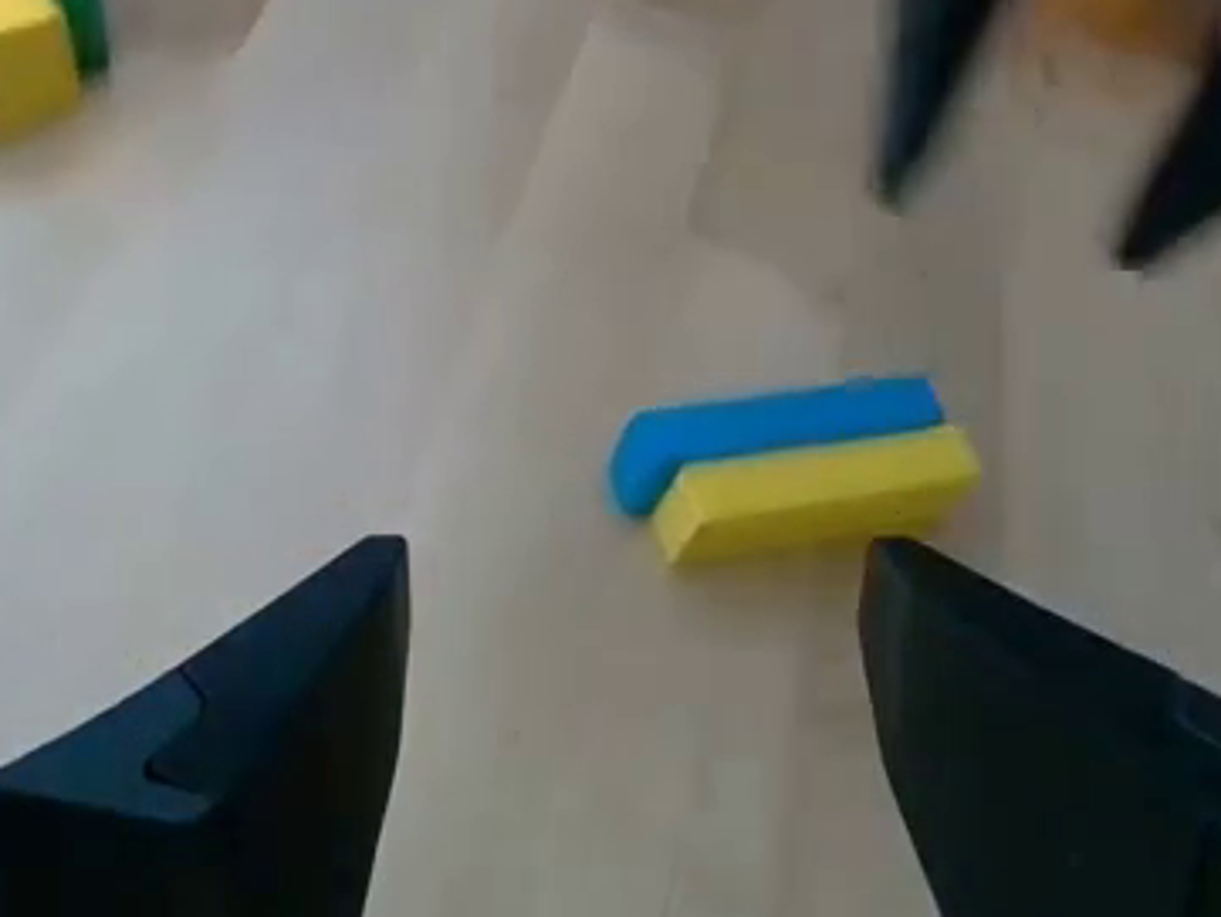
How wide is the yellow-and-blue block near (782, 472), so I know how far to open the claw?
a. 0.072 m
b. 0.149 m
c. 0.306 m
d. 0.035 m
d. 0.035 m

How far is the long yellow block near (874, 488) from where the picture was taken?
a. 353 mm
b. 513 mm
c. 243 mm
c. 243 mm

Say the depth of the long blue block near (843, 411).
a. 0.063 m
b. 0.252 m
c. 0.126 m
b. 0.252 m

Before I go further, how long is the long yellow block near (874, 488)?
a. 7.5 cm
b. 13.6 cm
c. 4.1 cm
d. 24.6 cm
a. 7.5 cm

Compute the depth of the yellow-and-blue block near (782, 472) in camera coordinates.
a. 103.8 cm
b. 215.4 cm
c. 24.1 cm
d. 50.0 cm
c. 24.1 cm

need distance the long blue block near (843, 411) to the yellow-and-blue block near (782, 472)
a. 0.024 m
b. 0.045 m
a. 0.024 m

